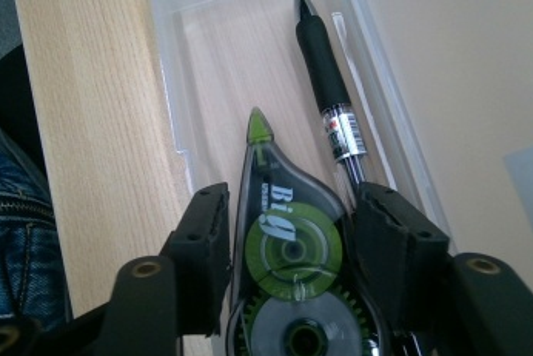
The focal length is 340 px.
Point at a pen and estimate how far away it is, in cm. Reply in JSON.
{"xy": [328, 88], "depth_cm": 12.2}
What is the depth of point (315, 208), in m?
0.09
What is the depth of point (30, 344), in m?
0.05
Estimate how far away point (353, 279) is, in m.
0.09
